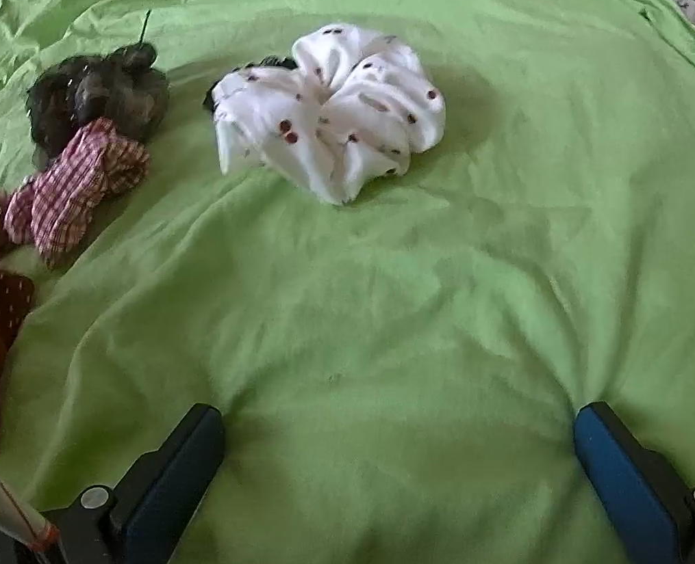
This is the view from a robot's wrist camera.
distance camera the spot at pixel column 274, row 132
123mm
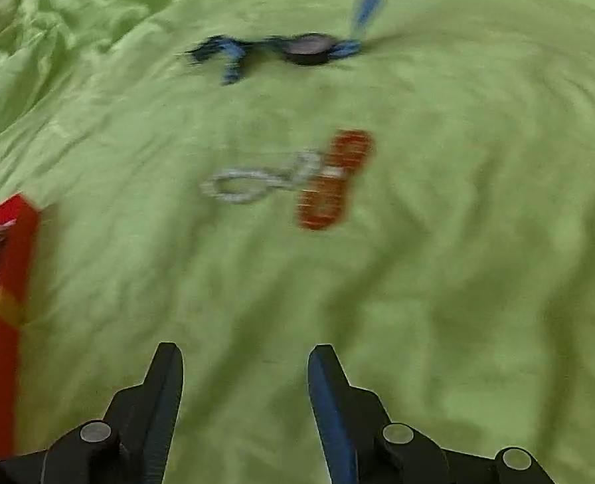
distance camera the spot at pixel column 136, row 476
66mm
